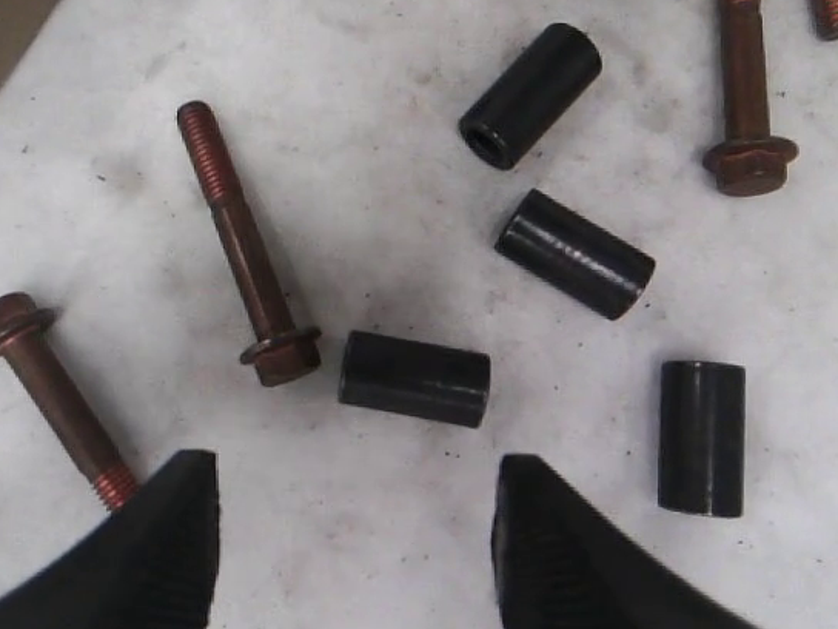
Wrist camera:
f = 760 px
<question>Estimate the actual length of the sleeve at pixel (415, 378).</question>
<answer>34 mm</answer>
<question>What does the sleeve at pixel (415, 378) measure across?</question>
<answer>17 mm</answer>
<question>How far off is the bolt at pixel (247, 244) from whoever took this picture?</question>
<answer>183 mm</answer>
